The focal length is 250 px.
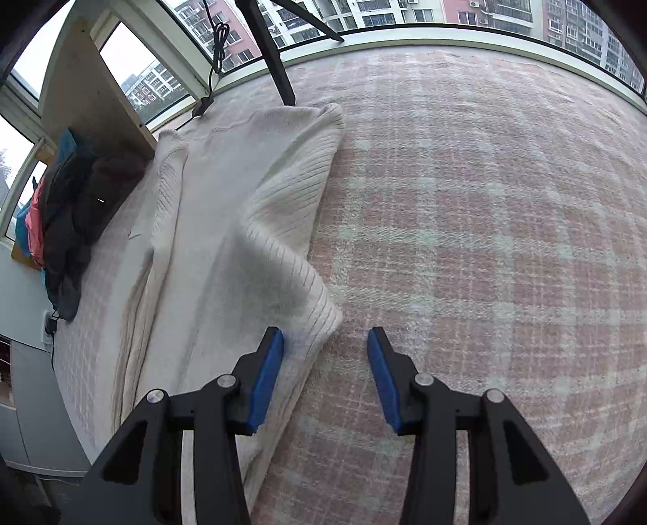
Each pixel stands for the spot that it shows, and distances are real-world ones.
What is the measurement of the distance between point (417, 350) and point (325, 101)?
25.8 cm

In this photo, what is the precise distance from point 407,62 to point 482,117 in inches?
5.90

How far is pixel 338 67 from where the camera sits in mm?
265

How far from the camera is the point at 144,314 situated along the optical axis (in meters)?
0.19

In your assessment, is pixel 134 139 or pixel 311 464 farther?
pixel 134 139

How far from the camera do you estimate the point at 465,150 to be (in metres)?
0.15

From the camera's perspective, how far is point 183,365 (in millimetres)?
168

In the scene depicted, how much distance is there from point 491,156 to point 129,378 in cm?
39.1

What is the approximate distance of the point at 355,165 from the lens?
18.0cm

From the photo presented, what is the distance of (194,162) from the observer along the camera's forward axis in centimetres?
28.6

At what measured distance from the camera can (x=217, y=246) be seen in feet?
0.65

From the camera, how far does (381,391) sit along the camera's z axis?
0.291ft

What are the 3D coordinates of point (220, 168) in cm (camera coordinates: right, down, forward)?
(-11.6, -11.3, 24.5)

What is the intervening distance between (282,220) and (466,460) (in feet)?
0.59

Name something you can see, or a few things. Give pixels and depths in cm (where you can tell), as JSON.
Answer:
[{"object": "wooden board", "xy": [89, 93]}, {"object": "tripod leg", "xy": [275, 65], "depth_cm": 19.5}]

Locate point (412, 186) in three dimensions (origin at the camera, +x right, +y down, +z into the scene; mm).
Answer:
(60, -57, 156)

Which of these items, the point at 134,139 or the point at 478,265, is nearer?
the point at 478,265

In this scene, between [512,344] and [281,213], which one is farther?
[281,213]
